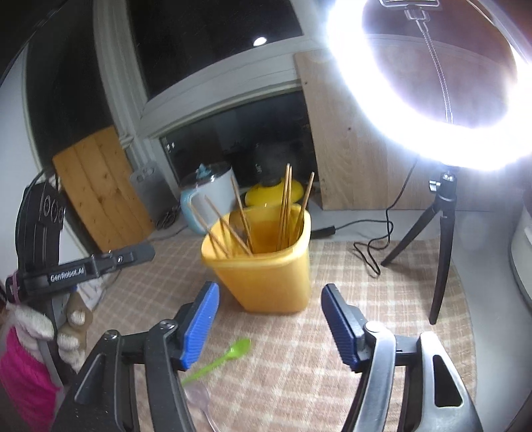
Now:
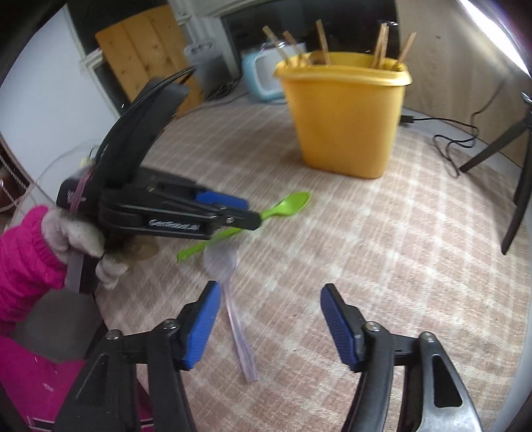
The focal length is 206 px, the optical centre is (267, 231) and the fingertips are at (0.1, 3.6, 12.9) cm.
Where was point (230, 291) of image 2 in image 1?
[209, 414]
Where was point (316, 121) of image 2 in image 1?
[244, 290]
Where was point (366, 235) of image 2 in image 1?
[297, 362]
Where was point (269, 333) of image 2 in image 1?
out of view
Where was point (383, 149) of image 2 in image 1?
[299, 294]
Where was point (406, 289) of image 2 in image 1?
[334, 392]
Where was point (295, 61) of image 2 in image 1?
[220, 229]
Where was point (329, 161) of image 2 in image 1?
[261, 307]
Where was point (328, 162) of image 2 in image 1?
[261, 309]
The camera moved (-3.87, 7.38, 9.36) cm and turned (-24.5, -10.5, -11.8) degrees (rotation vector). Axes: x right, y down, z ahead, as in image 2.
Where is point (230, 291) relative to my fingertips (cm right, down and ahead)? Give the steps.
Match in image 1: (209, 414)
Lens distortion: too large to triangulate
Estimated depth ≈ 19.9 cm
Right of the camera ≈ -3.8 cm
Down from the camera ≈ 6.0 cm
Offset = (right, down, depth) - fingertips = (-3.8, 6.0, 19.9) - (0.1, 3.6, 12.9) = (-3.9, 2.4, 7.0) cm
Between the fingers? no
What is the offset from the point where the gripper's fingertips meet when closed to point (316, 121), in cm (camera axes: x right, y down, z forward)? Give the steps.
Match in image 1: (244, 290)
Lens distortion: too large to triangulate
Estimated depth ≈ 19.5 cm
Right of the camera ≈ 5.3 cm
Down from the camera ≈ -11.9 cm
Offset = (right, down, depth) - fingertips = (5.3, -11.9, 19.5) - (0.1, 3.6, 12.9) = (5.2, -15.5, 6.6) cm
Between the fingers? no
